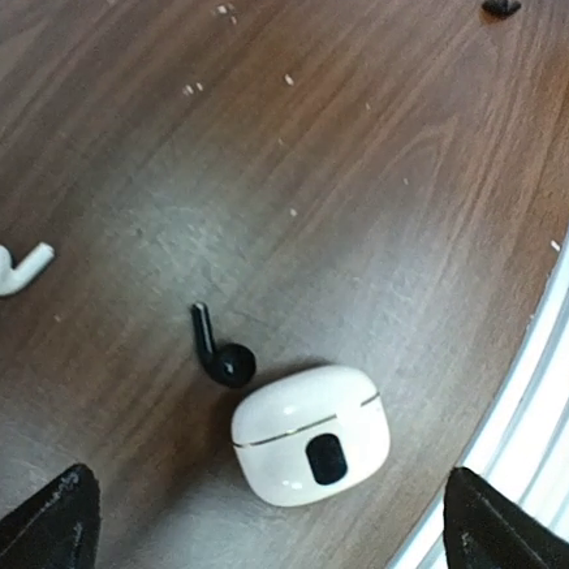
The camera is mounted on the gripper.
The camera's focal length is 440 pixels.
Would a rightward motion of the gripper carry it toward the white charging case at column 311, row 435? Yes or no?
yes
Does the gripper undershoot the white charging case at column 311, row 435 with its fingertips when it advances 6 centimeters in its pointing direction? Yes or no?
no
